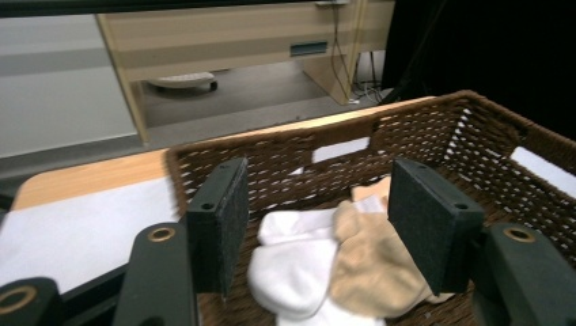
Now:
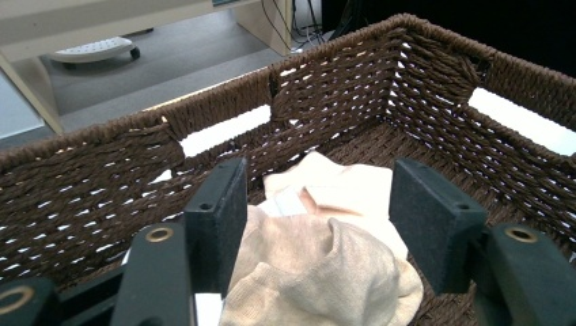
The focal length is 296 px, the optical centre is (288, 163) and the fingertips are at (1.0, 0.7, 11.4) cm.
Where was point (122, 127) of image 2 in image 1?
[291, 135]
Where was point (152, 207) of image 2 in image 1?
[285, 190]
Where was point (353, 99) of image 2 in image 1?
[423, 144]
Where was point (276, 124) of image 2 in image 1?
[370, 151]
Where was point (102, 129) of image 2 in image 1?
[281, 134]
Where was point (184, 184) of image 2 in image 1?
[307, 179]
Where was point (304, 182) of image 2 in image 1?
[383, 194]
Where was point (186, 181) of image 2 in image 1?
[309, 177]
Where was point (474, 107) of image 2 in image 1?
[516, 160]
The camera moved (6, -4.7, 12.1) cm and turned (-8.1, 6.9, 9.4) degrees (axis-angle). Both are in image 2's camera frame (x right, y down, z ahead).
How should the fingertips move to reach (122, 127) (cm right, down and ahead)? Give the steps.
In image 1: (291, 135)
Lens distortion: small
Corrected for the turn = (291, 135) rotated by (8.1, -6.9, -9.4) degrees = (247, 95)
Disparity in x = 247 − 122 = 125 px
Pixels from centre = 247 − 288 = -41 px
Depth = (focal length × move right − pixels from centre × move ahead) / disparity = (296 × 6 − (-41) × 12.1) / 125 = (1776 − (-496.1)) / 125 = 2272.1 / 125 = 18.2 cm
Right of the camera = (x − centre x) × depth / focal length = (122 − 288) × 18.2 / 296 = -10.2 cm
Down from the camera = (y − centre y) × depth / focal length = (127 − 163) × 18.2 / 296 = -2.2 cm
Offset = (right, down, depth) − fingertips = (-10.2, -2.2, 18.2) − (1.0, 0.7, 11.4) = (-11.2, -2.9, 6.8) cm
Between the fingers? no
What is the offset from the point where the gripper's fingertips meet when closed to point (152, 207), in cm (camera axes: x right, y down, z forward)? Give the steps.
In image 1: (285, 190)
Lens distortion: small
Corrected for the turn = (285, 190) rotated by (8.1, -6.9, -9.4) degrees = (250, 151)
Disparity in x = 250 − 152 = 98 px
Pixels from centre = 250 − 288 = -38 px
Depth = (focal length × move right − pixels from centre × move ahead) / disparity = (296 × 6 − (-38) × 12.1) / 98 = (1776 − (-459.8)) / 98 = 2235.8 / 98 = 22.8 cm
Right of the camera = (x − centre x) × depth / focal length = (152 − 288) × 22.8 / 296 = -10.5 cm
Down from the camera = (y − centre y) × depth / focal length = (207 − 163) × 22.8 / 296 = 3.4 cm
Offset = (right, down, depth) − fingertips = (-10.5, 3.4, 22.8) − (1.0, 0.7, 11.4) = (-11.5, 2.7, 11.4) cm
Between the fingers? no
